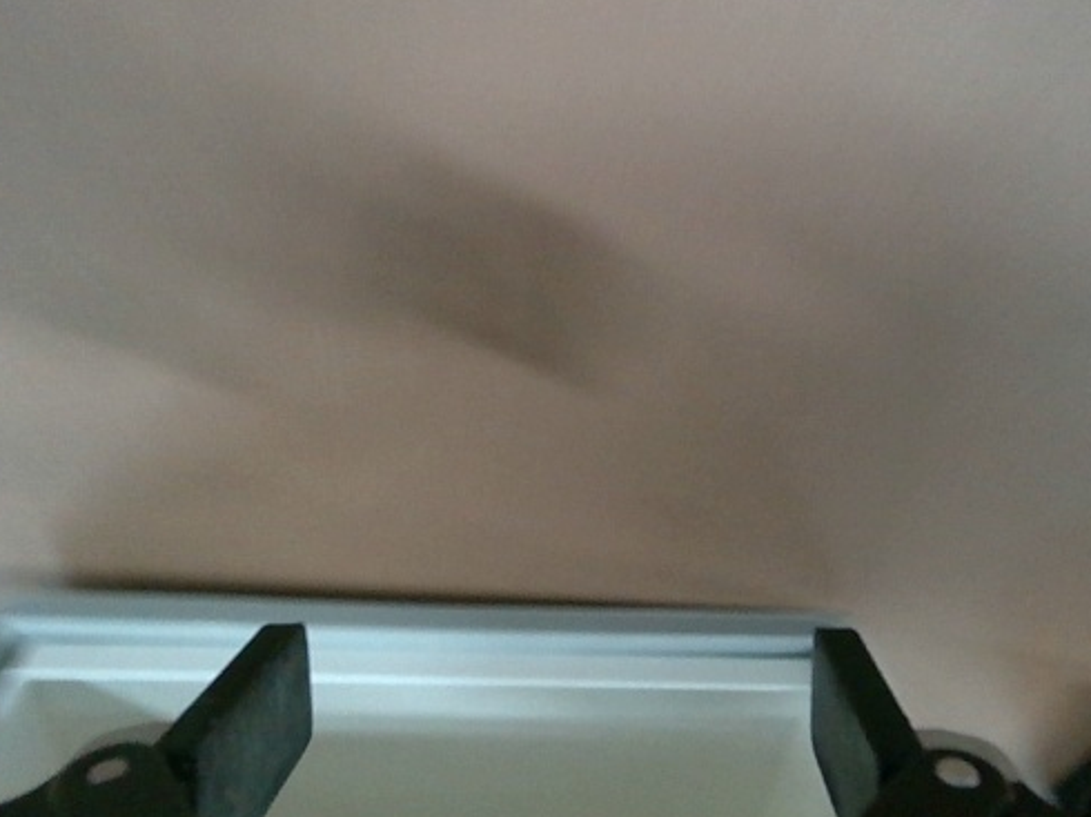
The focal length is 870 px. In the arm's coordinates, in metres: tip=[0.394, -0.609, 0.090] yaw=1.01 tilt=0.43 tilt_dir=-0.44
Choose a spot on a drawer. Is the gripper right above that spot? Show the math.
Drawer: pixel (397, 733)
Where the gripper would land: (558, 398)
Gap right in the picture ≈ -0.058 m
Gap up in the picture ≈ -0.107 m
Picture right, in the arm's axes = (cos(yaw), sin(yaw)) = (cos(1.01), sin(1.01)) = (0.532, 0.847)
Picture up, in the arm's axes = (-sin(yaw), cos(yaw)) = (-0.847, 0.532)
Move = gap right × picture right + gap up × picture up = -0.058 × (0.532, 0.847) + (-0.107) × (-0.847, 0.532) = (0.060, -0.106) m
New position = tip + move = (0.394, -0.609) + (0.060, -0.106) = (0.454, -0.715) m
Length of the move = √(0.060² + (-0.106)²) = 0.122 m
Lined up (within 0.02 m)? 0.122 ≥ 0.02, so no
